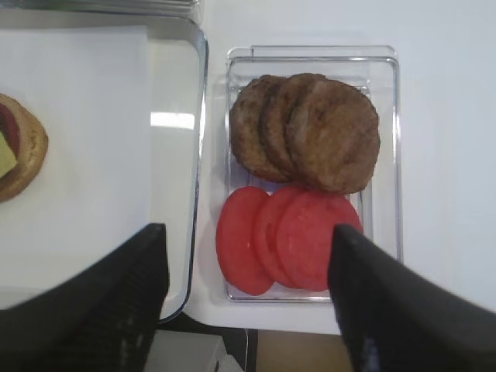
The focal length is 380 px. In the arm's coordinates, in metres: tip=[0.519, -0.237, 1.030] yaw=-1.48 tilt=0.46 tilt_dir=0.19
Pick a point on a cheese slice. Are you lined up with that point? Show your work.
Cheese slice: at (8, 158)
Where the gripper would land: (258, 223)
Error right in the image ≈ -0.192 m
Error up in the image ≈ 0.048 m
Image right, in the arm's axes = (cos(yaw), sin(yaw)) = (cos(-1.48), sin(-1.48)) = (0.091, -0.996)
Image up, in the arm's axes = (-sin(yaw), cos(yaw)) = (0.996, 0.091)
Move = error right × image right + error up × image up = -0.192 × (0.091, -0.996) + 0.048 × (0.996, 0.091) = (0.030, 0.196) m
Target = tip + move = (0.519, -0.237) + (0.030, 0.196) = (0.549, -0.041) m
Length of the move = √(0.030² + 0.196²) = 0.198 m
Lined up (within 0.02 m)? 0.198 ≥ 0.02, so no
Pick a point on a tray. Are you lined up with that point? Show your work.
Tray: at (369, 69)
Where the gripper would land: (258, 223)
Error right in the image ≈ 0.095 m
Error up in the image ≈ 0.133 m
Image right, in the arm's axes = (cos(yaw), sin(yaw)) = (cos(-1.48), sin(-1.48)) = (0.091, -0.996)
Image up, in the arm's axes = (-sin(yaw), cos(yaw)) = (0.996, 0.091)
Move = error right × image right + error up × image up = 0.095 × (0.091, -0.996) + 0.133 × (0.996, 0.091) = (0.141, -0.083) m
Target = tip + move = (0.519, -0.237) + (0.141, -0.083) = (0.660, -0.320) m
Length of the move = √(0.141² + (-0.083)²) = 0.164 m
Lined up (within 0.02 m)? 0.164 ≥ 0.02, so no
